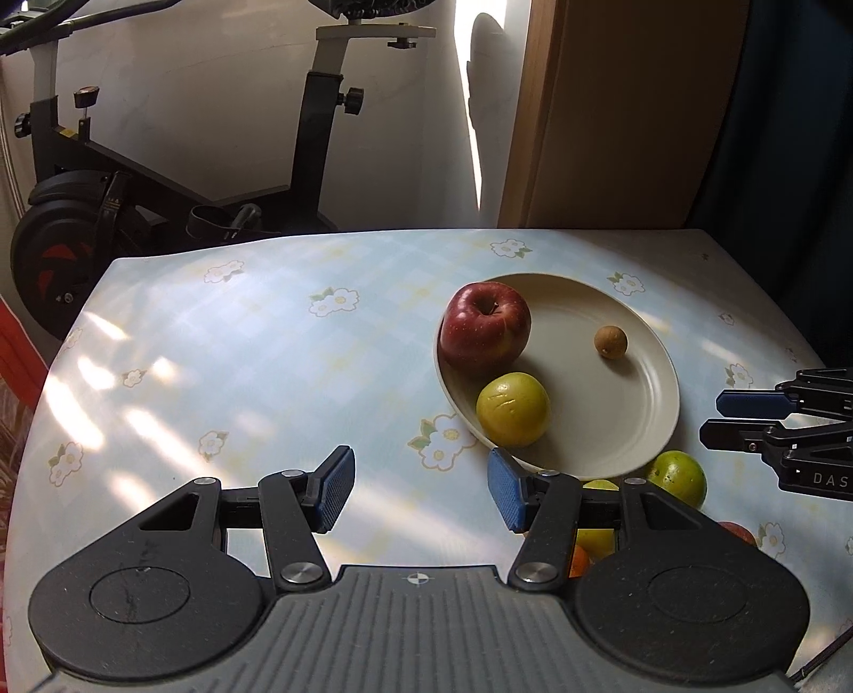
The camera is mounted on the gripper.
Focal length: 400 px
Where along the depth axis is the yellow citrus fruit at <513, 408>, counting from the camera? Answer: around 227mm
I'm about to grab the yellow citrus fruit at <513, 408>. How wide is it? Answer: around 43mm
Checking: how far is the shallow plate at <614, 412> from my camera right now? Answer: around 273mm
